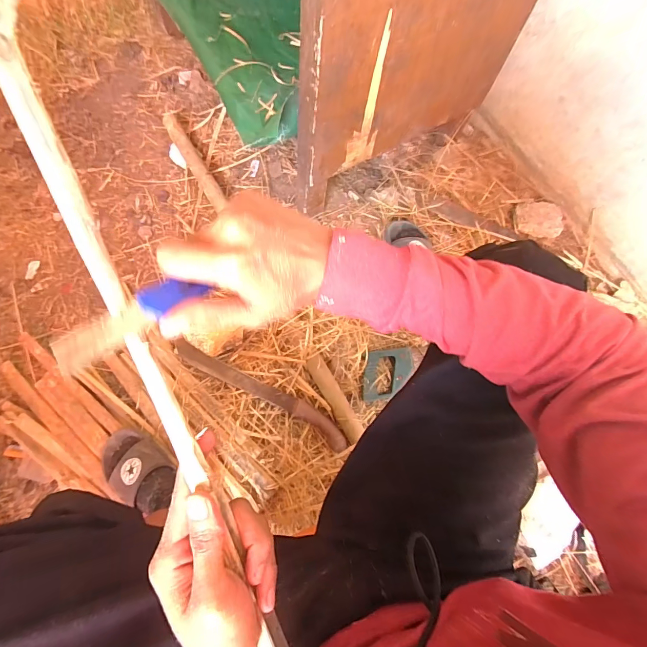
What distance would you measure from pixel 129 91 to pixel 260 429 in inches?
39.14

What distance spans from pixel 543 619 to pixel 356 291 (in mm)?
235

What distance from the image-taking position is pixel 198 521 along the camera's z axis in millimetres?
224

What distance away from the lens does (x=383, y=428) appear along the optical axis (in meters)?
0.433

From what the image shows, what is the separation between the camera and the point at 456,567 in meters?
0.375

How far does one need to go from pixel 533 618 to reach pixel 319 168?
0.706m

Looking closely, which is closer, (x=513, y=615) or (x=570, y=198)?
(x=513, y=615)

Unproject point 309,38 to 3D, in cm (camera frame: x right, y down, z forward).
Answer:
(-2.0, -40.8, 52.0)

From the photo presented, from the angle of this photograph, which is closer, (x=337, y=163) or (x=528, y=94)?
(x=337, y=163)

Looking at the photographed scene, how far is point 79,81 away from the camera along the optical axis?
97.6cm

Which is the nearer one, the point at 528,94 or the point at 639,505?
the point at 639,505

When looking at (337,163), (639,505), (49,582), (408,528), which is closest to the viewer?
(639,505)

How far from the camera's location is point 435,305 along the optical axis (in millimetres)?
263

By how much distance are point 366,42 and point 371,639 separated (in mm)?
739

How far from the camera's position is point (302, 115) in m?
0.630

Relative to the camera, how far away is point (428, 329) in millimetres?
275

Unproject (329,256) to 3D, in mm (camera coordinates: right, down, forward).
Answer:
(5, -47, 255)

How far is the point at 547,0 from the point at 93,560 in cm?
112.9

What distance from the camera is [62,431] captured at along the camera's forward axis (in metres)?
0.730

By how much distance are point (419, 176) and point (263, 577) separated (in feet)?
3.011

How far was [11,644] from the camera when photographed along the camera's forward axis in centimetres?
25.9

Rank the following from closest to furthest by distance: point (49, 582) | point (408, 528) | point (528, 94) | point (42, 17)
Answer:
point (49, 582) < point (408, 528) < point (528, 94) < point (42, 17)

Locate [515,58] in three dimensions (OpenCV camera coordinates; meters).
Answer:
(0.431, -0.596, 0.815)
